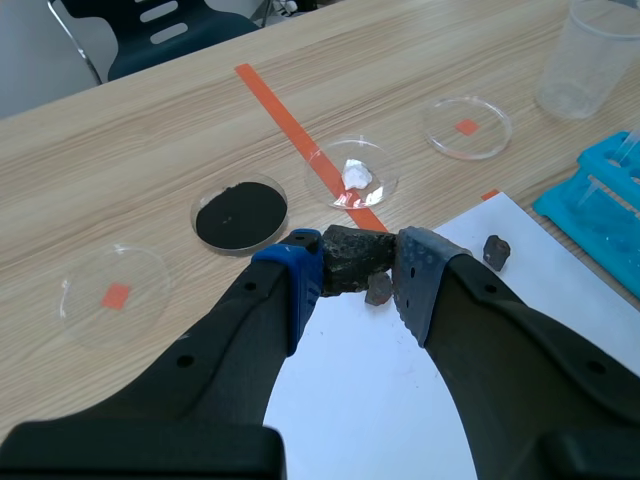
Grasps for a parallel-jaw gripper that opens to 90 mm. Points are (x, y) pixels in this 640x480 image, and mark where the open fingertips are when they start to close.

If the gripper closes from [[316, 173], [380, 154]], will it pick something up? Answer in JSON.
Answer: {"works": false, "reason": "slips"}

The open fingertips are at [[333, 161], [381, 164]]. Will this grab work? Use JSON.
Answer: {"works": false, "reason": "slips"}

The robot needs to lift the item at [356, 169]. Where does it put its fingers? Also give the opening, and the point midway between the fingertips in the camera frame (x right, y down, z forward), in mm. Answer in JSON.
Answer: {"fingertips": [[331, 176], [381, 178]], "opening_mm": 47, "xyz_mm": [31, -66, 373]}

